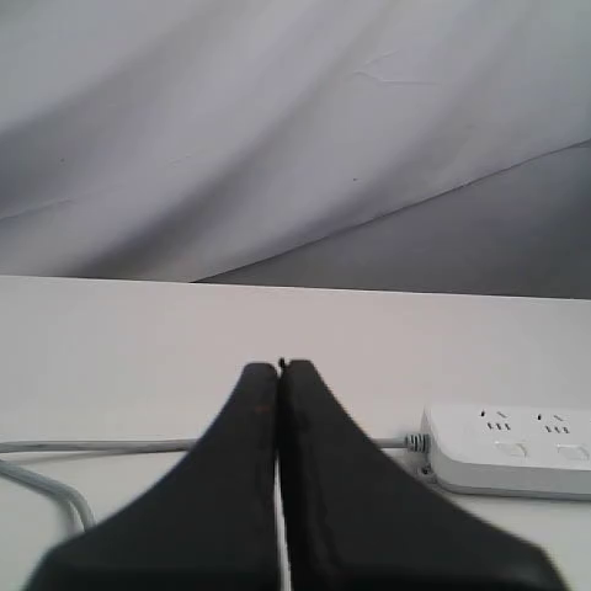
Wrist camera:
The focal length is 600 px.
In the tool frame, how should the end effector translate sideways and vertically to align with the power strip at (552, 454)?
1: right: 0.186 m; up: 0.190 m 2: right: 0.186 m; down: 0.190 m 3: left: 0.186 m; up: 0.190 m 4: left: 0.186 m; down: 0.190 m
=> 2
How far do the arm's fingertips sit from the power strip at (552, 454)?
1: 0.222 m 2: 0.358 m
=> 2
